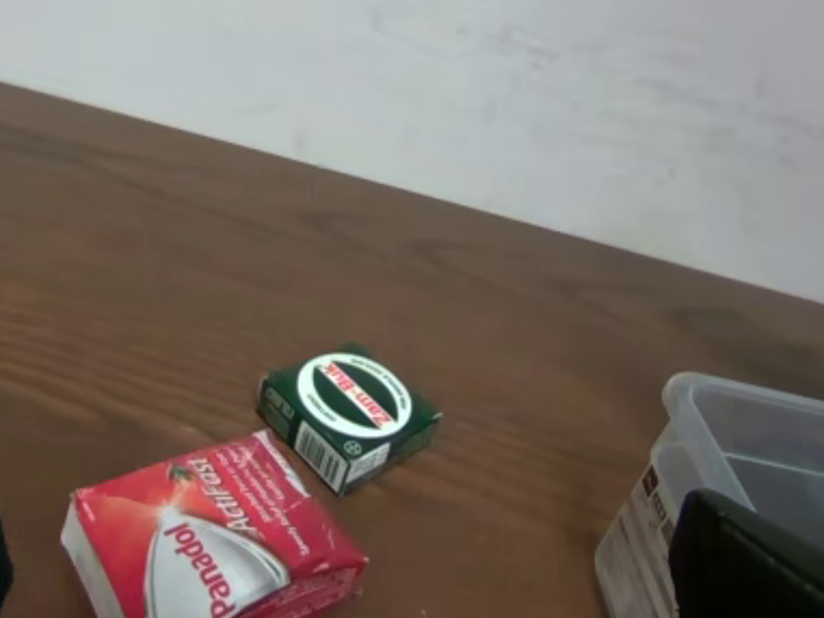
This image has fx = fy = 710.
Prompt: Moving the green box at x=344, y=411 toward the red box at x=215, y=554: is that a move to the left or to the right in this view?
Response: Left.

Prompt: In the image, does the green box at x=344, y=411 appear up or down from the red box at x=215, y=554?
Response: Up.

